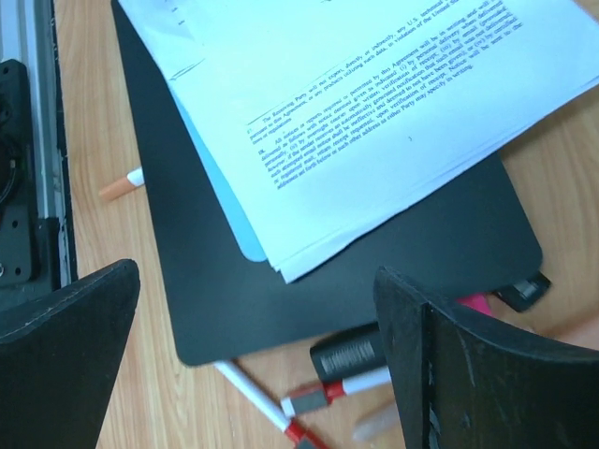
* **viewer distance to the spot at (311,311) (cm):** 24
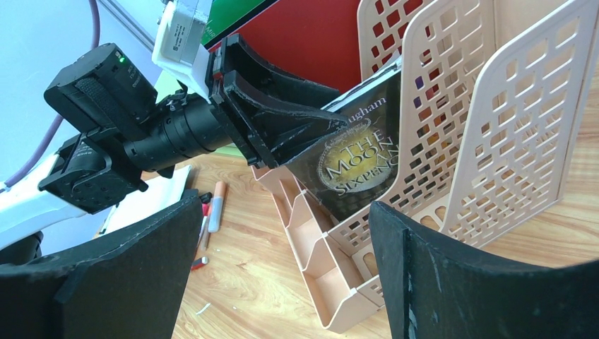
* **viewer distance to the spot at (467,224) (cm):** 31
